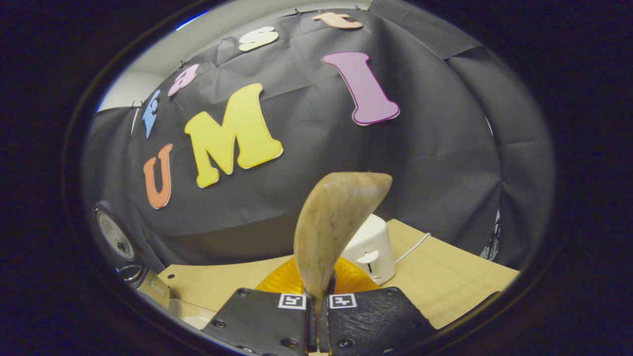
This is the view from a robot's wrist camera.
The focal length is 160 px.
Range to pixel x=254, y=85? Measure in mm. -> I'd estimate 431mm.
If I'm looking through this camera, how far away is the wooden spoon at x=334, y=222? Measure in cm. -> It's about 6.7cm away.
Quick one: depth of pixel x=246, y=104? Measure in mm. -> Somewhere near 431mm.
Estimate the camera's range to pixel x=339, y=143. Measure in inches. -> Somewhere near 16.8in.
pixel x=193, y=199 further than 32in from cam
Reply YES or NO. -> NO.
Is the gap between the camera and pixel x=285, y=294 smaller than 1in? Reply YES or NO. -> NO.
